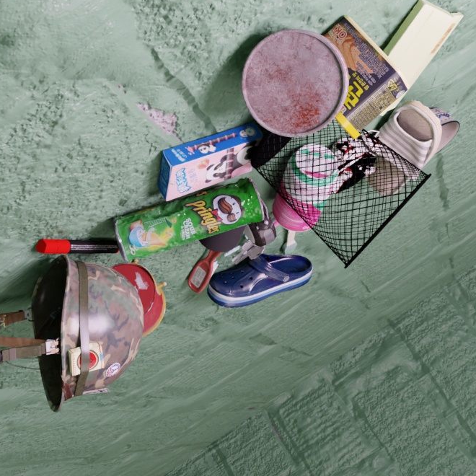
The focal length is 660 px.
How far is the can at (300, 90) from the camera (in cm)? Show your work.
Opposite edges: (294, 29), (294, 137)
True size parallel to the image plane ≈ 13.6 cm
Size in pixels = 137 − 29 = 108 px
Distance = focal length × true size ÷ size in pixels = 660 × 13.6 ÷ 108 = 83.1 cm
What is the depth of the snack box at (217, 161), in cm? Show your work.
Opposite edges: (159, 172), (263, 135)
True size parallel to the image plane ≈ 16.2 cm
Size in pixels = √((263 − 159)² + (172 − 135)²) = 110 px
Distance = focal length × true size ÷ size in pixels = 660 × 16.2 ÷ 110 = 97.2 cm
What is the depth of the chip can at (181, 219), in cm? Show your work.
Opposite edges: (116, 241), (259, 197)
True size parallel to the image plane ≈ 22.7 cm
Size in pixels = √((259 − 116)² + (241 − 197)²) = 150 px
Distance = focal length × true size ÷ size in pixels = 660 × 22.7 ÷ 150 = 99.9 cm
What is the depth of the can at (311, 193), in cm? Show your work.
Opposite edges: (329, 148), (281, 225)
True size parallel to the image plane ≈ 16.0 cm
Size in pixels = √((329 − 281)² + (225 − 148)²) = 91 px
Distance = focal length × true size ÷ size in pixels = 660 × 16.0 ÷ 91 = 116.0 cm
